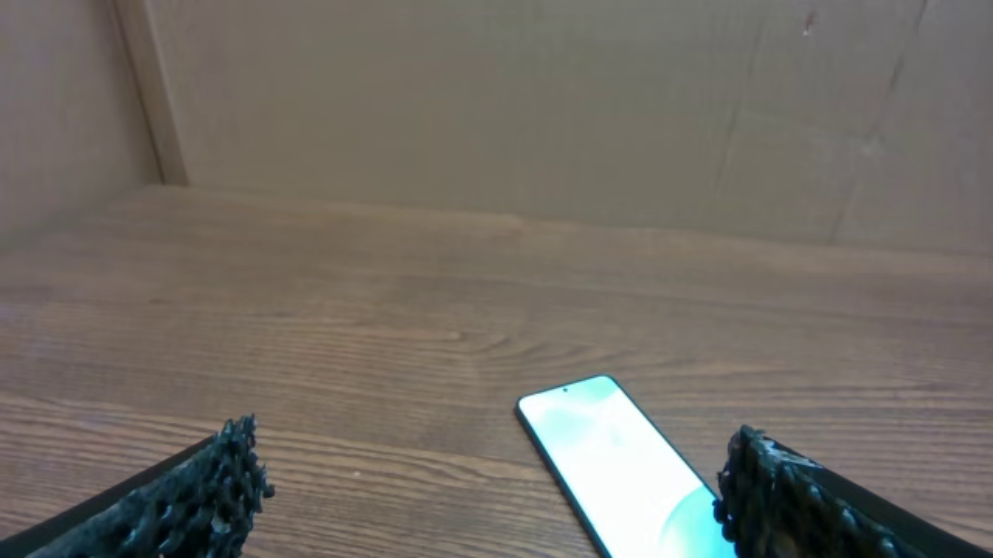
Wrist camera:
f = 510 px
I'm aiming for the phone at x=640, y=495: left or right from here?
I'm going with right.
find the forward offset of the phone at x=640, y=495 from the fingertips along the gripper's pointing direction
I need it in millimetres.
126 mm forward.
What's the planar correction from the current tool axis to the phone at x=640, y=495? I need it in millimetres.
You'd move 79 mm right and 156 mm down.
